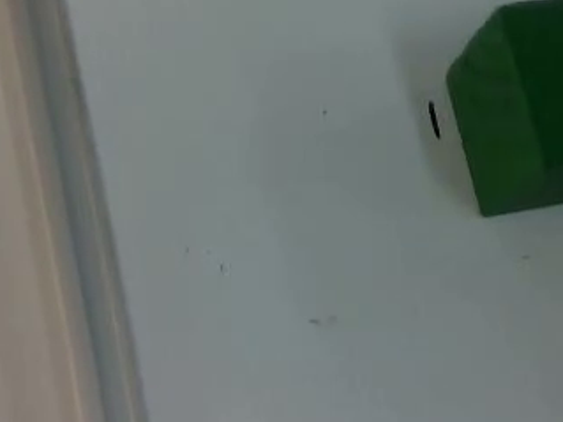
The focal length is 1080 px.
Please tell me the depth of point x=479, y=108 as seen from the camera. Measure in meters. 0.327
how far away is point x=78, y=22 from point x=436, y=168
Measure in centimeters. 11.9
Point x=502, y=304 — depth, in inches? 13.0
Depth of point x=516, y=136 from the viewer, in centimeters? 30.5
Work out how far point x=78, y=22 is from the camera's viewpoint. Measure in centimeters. 33.3
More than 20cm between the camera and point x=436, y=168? Yes.
